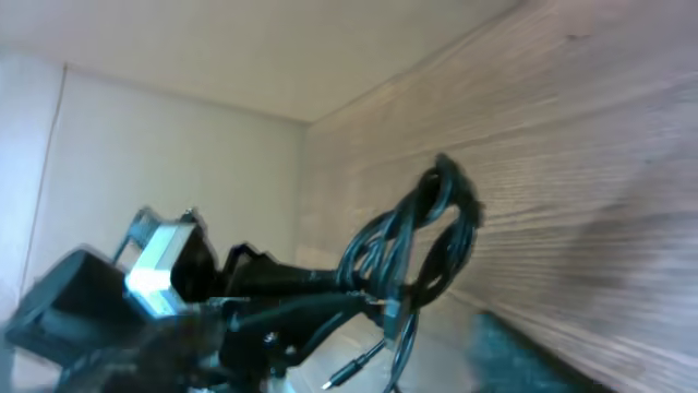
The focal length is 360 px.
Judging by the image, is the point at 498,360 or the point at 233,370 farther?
the point at 233,370

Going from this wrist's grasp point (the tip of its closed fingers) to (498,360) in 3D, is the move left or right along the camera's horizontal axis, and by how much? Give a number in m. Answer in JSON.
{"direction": "right", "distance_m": 0.034}

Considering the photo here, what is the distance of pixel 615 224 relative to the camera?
32.5 cm

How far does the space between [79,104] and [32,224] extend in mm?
326

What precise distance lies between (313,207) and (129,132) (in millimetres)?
544

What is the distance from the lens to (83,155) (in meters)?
0.924

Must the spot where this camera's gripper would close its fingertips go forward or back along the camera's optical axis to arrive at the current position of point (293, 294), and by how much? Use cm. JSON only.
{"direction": "forward", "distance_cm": 13.3}

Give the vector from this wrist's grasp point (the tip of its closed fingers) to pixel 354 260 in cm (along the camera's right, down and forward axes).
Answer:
(0.6, 0.6, 12.4)

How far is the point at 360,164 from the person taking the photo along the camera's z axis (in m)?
0.788

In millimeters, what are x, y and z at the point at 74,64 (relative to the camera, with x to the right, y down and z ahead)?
(-646, -308, 834)

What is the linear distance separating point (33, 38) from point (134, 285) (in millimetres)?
851

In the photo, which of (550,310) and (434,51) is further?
(434,51)

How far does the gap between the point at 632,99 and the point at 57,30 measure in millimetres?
922

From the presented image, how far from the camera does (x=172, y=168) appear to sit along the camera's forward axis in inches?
39.54

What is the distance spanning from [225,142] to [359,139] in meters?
0.464

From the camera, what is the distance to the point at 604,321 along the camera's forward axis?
0.325 metres

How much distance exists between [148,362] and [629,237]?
1.257 ft

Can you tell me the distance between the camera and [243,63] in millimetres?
723

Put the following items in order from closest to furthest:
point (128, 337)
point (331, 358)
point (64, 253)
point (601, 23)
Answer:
point (128, 337)
point (601, 23)
point (331, 358)
point (64, 253)

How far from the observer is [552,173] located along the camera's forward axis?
15.19 inches

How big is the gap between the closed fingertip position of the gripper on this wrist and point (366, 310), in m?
0.130

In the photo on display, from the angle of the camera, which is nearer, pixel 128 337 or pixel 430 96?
pixel 128 337

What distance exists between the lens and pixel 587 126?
1.169 ft

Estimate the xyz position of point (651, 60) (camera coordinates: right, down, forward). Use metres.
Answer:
(0.272, -0.119, 0.313)

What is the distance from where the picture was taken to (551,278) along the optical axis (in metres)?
0.374

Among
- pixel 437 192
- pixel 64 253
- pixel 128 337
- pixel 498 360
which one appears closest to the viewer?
pixel 498 360

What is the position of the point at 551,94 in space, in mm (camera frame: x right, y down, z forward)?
(231, -112, 395)
